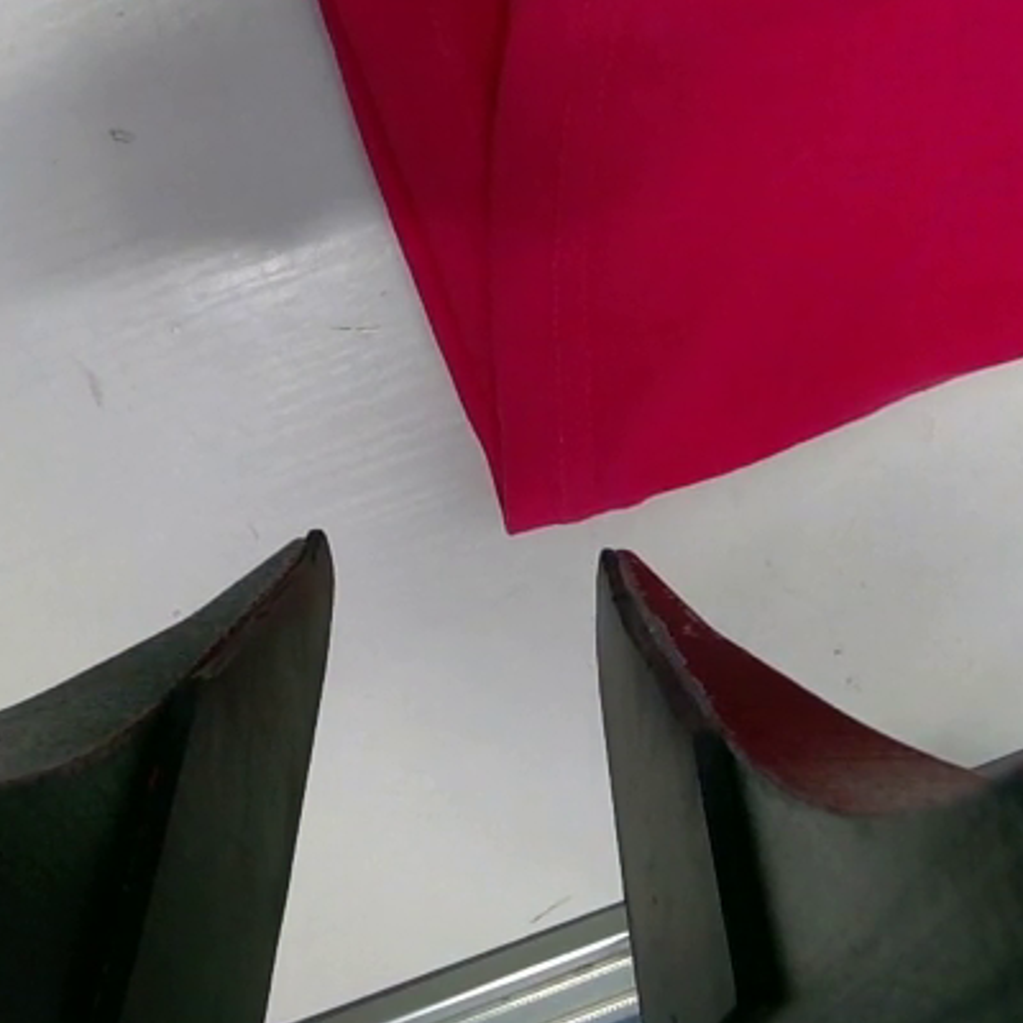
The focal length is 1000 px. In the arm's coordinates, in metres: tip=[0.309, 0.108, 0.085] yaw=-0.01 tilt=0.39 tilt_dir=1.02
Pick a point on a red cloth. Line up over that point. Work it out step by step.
Red cloth: at (702, 223)
Where the gripper would land: (405, 345)
Error right in the image ≈ 0.063 m
Error up in the image ≈ 0.024 m
Image right, in the arm's axes = (cos(yaw), sin(yaw)) = (cos(-0.01), sin(-0.01)) = (1.000, -0.010)
Image up, in the arm's axes = (-sin(yaw), cos(yaw)) = (0.010, 1.000)
Move = error right · image right + error up · image up = 0.063 · (1.000, -0.010) + 0.024 · (0.010, 1.000) = (0.063, 0.023) m
Target = tip + move = (0.309, 0.108) + (0.063, 0.023) = (0.372, 0.131) m
Length of the move = √(0.063² + 0.023²) = 0.067 m
Lined up already (within 0.02 m)? 0.067 ≥ 0.02, so no
